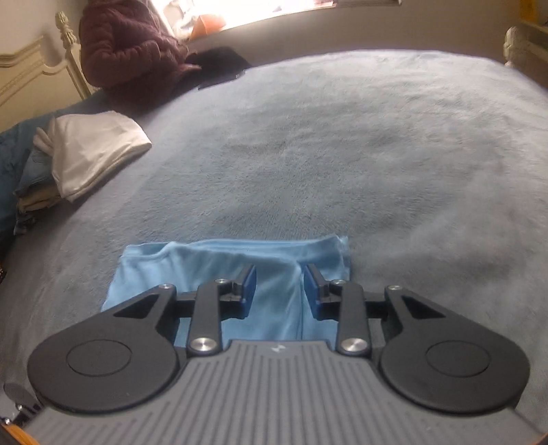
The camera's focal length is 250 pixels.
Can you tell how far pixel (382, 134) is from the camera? 29.7 centimeters
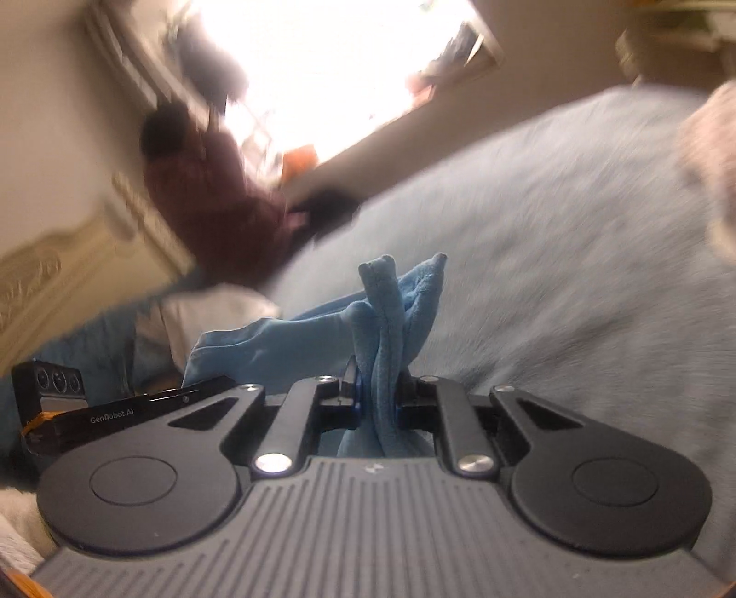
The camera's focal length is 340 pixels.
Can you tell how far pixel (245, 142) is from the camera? 203.9 centimeters
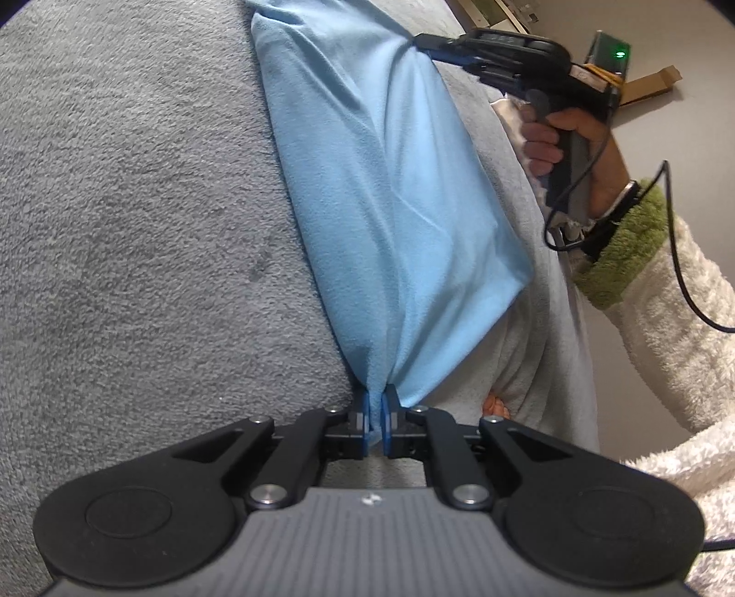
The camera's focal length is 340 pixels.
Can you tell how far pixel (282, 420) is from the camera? 13.8 centimeters
